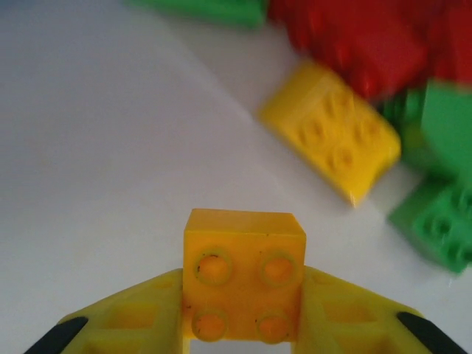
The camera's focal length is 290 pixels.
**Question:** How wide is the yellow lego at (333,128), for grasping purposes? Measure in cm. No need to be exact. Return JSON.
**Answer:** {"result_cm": 3}

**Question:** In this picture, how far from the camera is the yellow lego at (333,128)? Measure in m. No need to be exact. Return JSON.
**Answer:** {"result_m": 0.12}

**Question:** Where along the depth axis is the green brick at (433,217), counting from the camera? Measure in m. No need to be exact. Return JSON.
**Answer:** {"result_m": 0.12}

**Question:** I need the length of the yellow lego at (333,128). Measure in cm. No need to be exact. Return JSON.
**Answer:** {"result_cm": 6}

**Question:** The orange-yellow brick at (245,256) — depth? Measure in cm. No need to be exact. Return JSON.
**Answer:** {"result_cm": 7}

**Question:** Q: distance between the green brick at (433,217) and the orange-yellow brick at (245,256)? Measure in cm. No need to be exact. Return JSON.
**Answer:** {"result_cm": 9}

